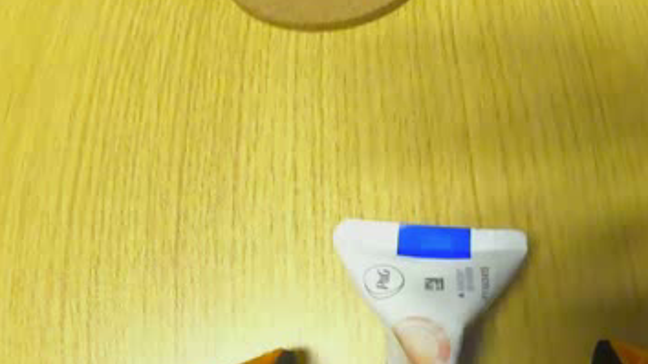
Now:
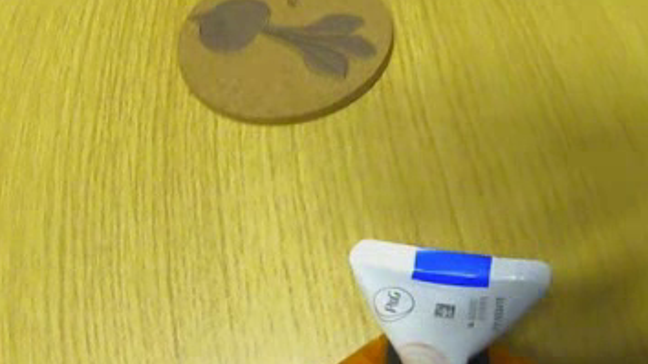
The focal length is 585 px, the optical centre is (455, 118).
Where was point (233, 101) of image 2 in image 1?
[267, 5]
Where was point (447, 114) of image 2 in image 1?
[476, 36]
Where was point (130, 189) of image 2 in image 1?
[156, 83]
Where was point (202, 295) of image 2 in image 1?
[208, 189]
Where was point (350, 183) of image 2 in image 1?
[370, 93]
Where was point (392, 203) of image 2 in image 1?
[408, 116]
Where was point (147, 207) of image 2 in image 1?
[169, 101]
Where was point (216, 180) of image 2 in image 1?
[240, 80]
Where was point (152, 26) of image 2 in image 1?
out of view
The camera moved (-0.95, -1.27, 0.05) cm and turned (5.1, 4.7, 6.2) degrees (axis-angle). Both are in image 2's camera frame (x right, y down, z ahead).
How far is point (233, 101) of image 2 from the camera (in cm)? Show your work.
In image 1: (267, 5)
Lens distortion: too large to triangulate
Depth by eye ≈ 20.0 cm
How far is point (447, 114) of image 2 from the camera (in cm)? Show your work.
In image 1: (476, 36)
Lens distortion: too large to triangulate
Depth by eye ≈ 20.8 cm
